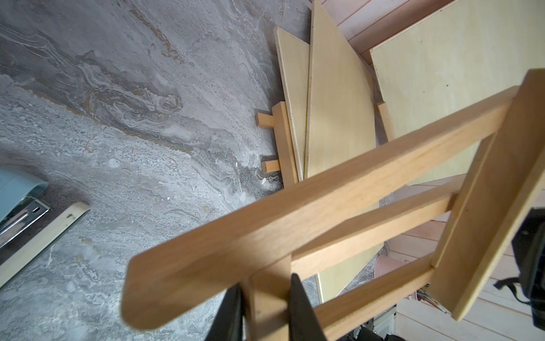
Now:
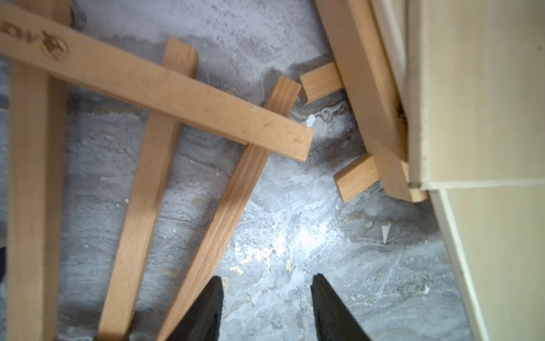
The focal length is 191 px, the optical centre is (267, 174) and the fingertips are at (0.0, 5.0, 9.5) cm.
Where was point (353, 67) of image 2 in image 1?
[285, 165]
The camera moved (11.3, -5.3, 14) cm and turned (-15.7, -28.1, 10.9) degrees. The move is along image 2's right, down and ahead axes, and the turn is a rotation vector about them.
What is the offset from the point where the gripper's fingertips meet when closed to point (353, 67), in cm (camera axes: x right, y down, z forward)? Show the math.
Same point in image 1: (285, 165)
Lens distortion: small
Without the rotation = (285, 165) rotated by (15.7, 28.1, -10.9) degrees = (389, 87)
Shift in x = 389 − 353 = 36 px
Pixels from centre = 389 − 267 = 122 px
Depth = (focal length × move right − pixels from centre × move ahead) ÷ shift = (191 × 11.3 − 122 × 14) ÷ 36 = (2158.3 − 1708) ÷ 36 = 450.3 ÷ 36 = 12.5 cm
Right of the camera ≈ 5.6 cm
Down from the camera ≈ -6.6 cm
From the fingertips = (right, down, depth) − fingertips = (5.6, -6.6, 12.5) − (0.0, 5.0, 9.5) = (5.6, -11.6, 3.0) cm
Would closing now pinch that exact spot? no
